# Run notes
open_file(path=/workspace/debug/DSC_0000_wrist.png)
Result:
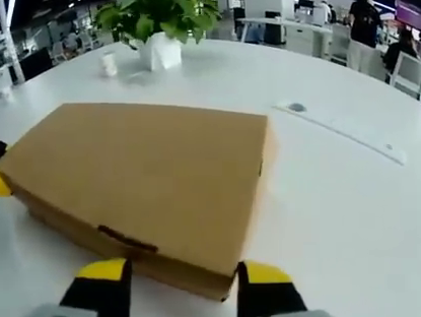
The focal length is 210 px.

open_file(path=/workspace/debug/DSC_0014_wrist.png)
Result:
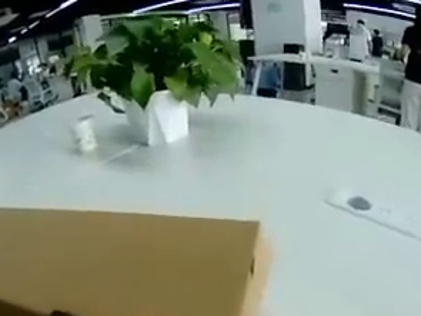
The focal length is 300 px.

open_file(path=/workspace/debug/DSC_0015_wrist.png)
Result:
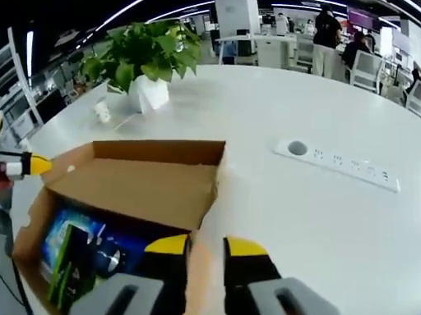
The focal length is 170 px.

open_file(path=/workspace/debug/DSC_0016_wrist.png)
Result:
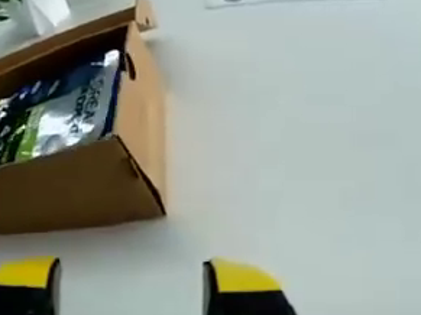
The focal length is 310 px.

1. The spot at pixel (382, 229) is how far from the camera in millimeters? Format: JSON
{"estimate_mm": 178}
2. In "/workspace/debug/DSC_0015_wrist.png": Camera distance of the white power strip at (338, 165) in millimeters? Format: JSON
{"estimate_mm": 259}
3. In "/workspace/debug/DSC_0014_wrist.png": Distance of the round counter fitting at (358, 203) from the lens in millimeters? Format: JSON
{"estimate_mm": 421}
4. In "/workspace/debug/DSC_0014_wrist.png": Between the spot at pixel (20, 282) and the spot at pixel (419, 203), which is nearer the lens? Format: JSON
{"estimate": "spot at pixel (20, 282)"}
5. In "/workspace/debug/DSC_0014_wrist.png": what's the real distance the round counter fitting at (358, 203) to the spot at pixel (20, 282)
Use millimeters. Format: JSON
{"estimate_mm": 443}
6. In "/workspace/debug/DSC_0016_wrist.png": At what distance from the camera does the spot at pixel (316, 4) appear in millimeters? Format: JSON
{"estimate_mm": 381}
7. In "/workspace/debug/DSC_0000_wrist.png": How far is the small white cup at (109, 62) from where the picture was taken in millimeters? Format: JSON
{"estimate_mm": 626}
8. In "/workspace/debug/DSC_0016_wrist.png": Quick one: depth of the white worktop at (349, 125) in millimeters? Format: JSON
{"estimate_mm": 239}
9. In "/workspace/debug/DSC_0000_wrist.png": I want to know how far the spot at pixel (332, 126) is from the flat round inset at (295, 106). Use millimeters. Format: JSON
{"estimate_mm": 92}
